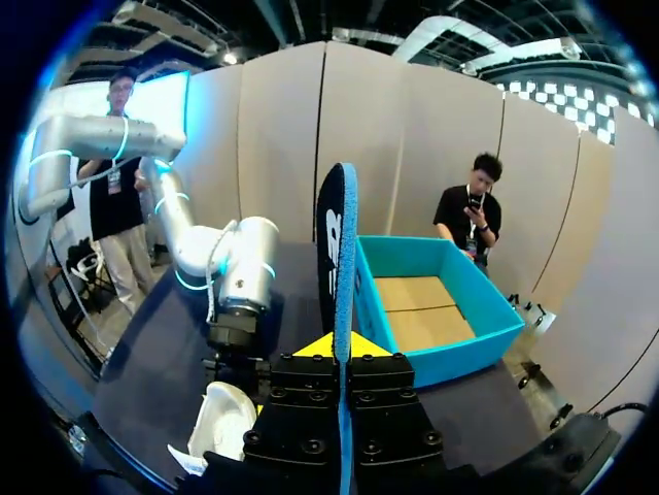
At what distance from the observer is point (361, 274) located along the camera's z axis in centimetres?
47.6

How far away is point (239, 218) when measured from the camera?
1.855 m

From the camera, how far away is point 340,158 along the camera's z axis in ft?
4.668

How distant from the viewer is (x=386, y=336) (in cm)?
29.8

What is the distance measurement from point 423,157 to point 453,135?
1.021ft

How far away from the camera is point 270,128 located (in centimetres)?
135.1

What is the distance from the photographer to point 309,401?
68 millimetres

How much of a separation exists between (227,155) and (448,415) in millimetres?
2098

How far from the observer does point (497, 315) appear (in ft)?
1.256

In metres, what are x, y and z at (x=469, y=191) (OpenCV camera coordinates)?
(0.853, -0.426, 1.266)

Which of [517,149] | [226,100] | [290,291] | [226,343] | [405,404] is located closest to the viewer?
[405,404]

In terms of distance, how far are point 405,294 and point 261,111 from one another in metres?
1.605

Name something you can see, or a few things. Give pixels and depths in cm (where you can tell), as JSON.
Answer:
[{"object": "shoe", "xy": [221, 418], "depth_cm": 22.2}, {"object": "insole", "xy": [339, 237]}]

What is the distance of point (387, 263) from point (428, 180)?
48.56 inches

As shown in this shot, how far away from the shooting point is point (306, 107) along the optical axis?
120.5 cm

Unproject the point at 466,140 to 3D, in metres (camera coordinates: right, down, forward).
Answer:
(0.946, -0.869, 1.314)

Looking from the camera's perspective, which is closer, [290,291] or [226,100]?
[290,291]

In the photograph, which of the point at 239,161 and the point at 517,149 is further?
the point at 239,161
